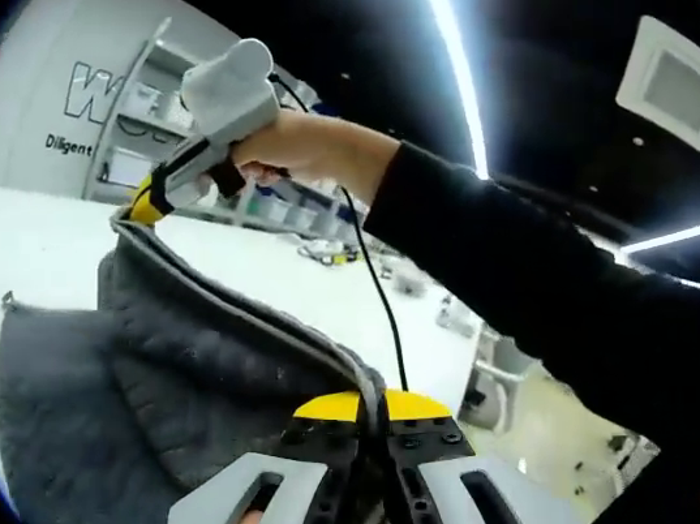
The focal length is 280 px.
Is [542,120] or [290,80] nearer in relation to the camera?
[542,120]

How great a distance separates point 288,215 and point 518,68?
3.079 meters

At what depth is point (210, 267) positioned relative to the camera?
547mm

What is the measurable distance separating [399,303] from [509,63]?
2586 mm

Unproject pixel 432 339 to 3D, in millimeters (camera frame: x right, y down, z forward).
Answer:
(185, 177, 594)

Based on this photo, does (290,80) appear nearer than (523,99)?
No

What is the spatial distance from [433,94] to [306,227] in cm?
238.0

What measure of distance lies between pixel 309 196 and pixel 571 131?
12.151 ft

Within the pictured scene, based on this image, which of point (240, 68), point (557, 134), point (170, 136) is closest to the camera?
point (240, 68)

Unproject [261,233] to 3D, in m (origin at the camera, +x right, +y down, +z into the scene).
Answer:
(-0.442, -0.140, 1.329)

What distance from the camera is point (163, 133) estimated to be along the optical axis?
78.32 inches

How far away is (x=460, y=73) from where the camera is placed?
1896 millimetres

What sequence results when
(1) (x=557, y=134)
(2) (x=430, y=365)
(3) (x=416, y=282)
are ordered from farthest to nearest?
(1) (x=557, y=134) > (3) (x=416, y=282) > (2) (x=430, y=365)

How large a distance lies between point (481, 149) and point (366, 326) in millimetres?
3638

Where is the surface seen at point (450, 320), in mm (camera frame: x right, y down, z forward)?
(286, 166, 744)

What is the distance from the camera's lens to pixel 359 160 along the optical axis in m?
0.225

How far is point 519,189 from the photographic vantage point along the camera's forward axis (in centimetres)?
429.1

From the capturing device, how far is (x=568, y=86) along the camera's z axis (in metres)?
1.594

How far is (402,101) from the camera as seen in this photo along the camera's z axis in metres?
3.233

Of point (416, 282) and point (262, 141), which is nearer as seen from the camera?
point (262, 141)

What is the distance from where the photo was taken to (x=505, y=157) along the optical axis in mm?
3648

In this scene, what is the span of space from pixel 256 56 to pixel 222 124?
0.193ft

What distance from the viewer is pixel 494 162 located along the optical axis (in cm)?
396.0
